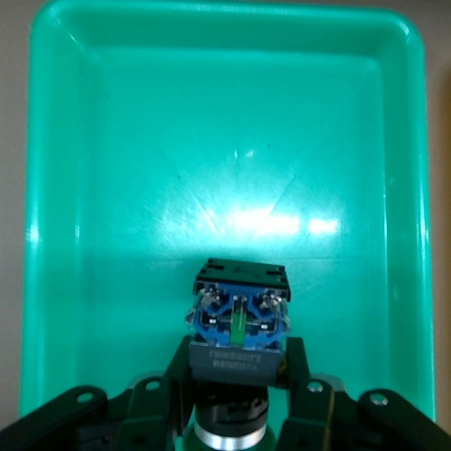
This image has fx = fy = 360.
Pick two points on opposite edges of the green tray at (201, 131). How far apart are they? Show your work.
Real span ≈ 25.1 cm
Opposite edges: (27, 206), (427, 209)
Span in pixels = √((427 − 27)² + (209 − 206)²) = 400 px
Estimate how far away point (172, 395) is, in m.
0.116
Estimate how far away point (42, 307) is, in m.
0.218
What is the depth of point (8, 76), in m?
0.244
